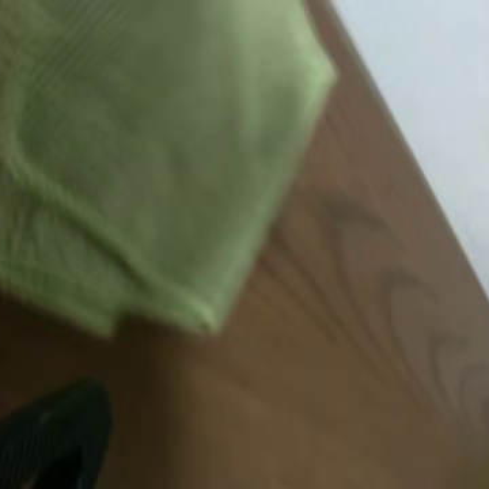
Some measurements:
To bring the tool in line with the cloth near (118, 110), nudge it left.
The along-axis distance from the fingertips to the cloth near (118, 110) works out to 10.0 centimeters.
